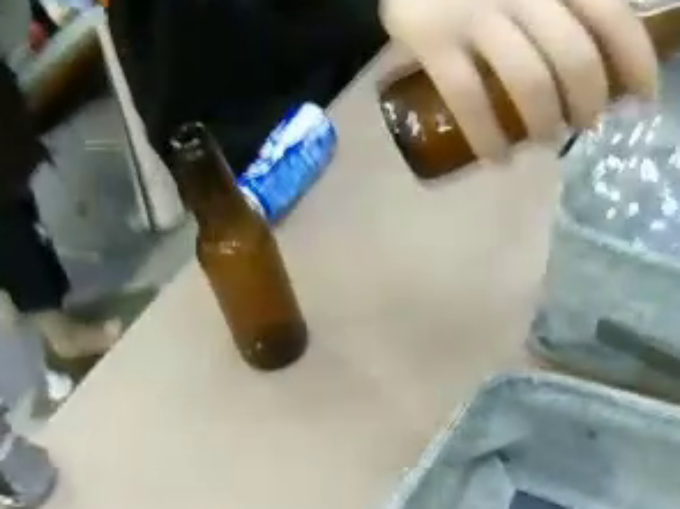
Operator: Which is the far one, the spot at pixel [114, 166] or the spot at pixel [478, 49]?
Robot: spot at pixel [114, 166]
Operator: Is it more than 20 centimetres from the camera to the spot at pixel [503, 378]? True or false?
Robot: true
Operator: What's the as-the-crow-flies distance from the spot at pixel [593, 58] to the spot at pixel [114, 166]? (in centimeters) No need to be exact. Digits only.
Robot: 240
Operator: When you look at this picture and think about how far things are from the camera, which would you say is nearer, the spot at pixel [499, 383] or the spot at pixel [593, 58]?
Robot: spot at pixel [593, 58]
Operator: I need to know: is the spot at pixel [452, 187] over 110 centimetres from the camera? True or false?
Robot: false
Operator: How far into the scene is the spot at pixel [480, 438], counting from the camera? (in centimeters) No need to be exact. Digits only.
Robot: 47
